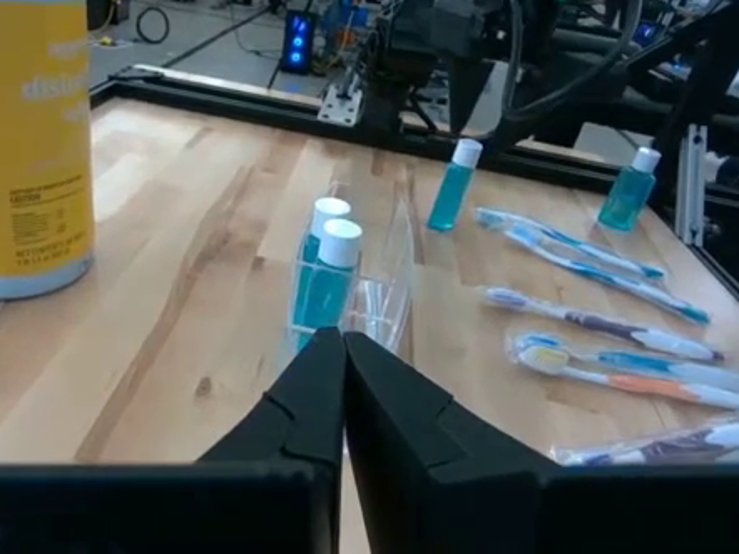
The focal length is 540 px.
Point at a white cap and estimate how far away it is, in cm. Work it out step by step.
Pixel: (341, 238)
Endpoints: (336, 267), (345, 219)
Apparent span = √((345 − 336)² + (267 − 219)²) = 49 px
Physical span ≈ 2.9 cm
Depth = focal length × physical span ÷ apparent span = 540 × 2.9 ÷ 49 = 32.0 cm
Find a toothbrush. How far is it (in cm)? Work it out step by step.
Pixel: (652, 338)
Endpoints: (484, 292), (723, 358)
Apparent span = √((723 − 484)² + (358 − 292)²) = 248 px
Physical span ≈ 19.0 cm
Depth = focal length × physical span ÷ apparent span = 540 × 19.0 ÷ 248 = 41.4 cm
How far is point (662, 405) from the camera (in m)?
0.372
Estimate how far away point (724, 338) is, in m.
0.456
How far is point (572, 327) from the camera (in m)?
0.439
